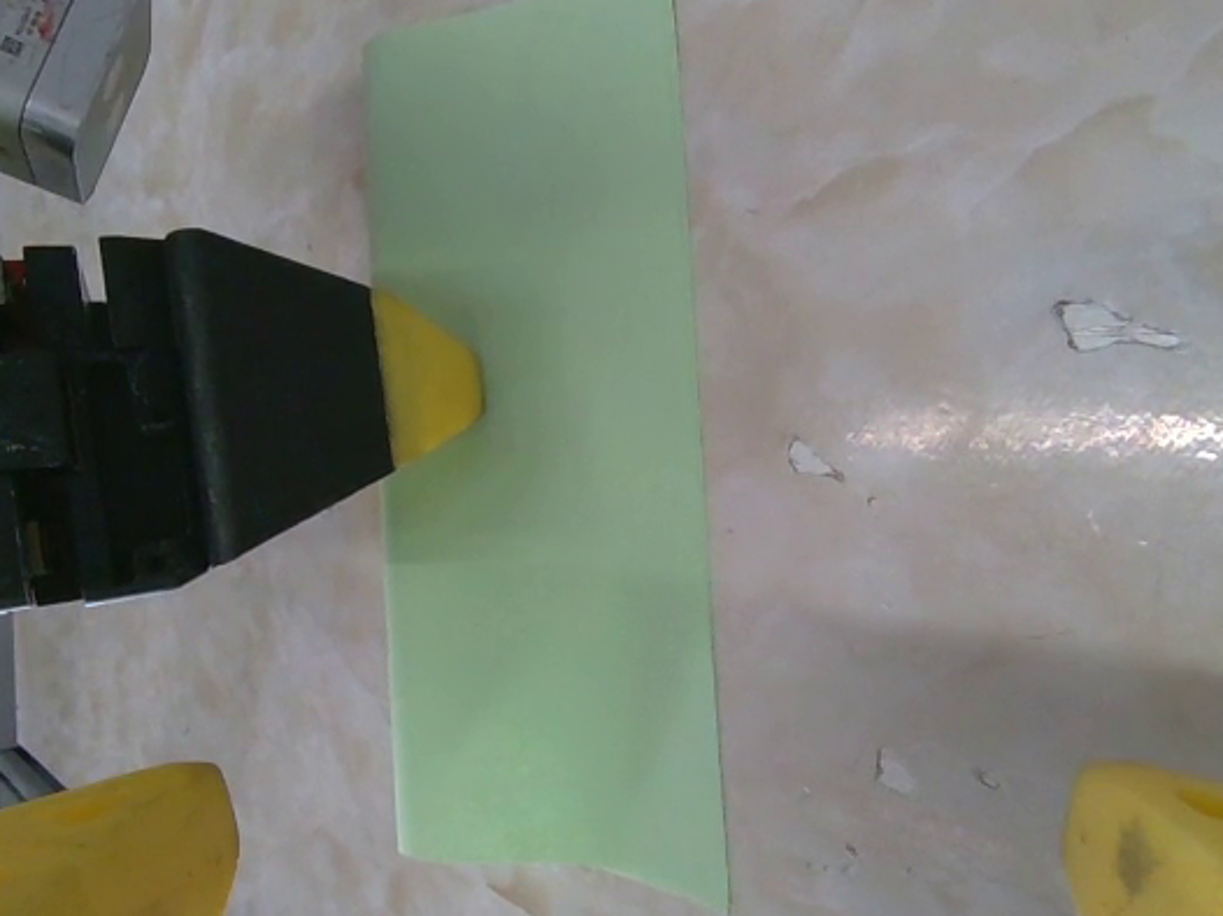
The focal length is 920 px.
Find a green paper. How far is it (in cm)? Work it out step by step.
Position in the image: (547, 582)
Edges: (513, 2), (563, 861)
Apparent span = sqrt((563 - 513)^2 + (861 - 2)^2) = 860 px
Actual span: about 20.1 cm
Depth = focal length * actual span / apparent span = 920 * 20.1 / 860 = 21.5 cm
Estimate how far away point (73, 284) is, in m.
0.170
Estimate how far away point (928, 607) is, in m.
0.147
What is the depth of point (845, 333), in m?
0.156
